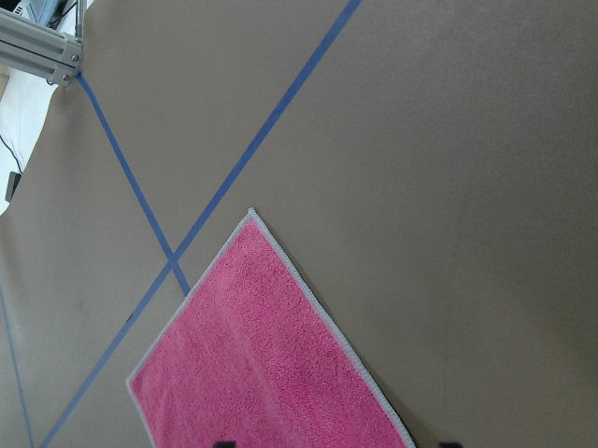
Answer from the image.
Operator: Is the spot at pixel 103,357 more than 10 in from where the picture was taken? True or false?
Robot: true
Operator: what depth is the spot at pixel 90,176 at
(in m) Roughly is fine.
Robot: 0.56 m
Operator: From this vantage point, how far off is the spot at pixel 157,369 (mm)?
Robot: 424 mm
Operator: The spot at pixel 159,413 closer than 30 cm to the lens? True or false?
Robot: false
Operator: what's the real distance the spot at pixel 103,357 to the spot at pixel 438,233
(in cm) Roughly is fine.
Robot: 42 cm
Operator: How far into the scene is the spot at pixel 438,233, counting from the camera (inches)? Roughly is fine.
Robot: 10 in
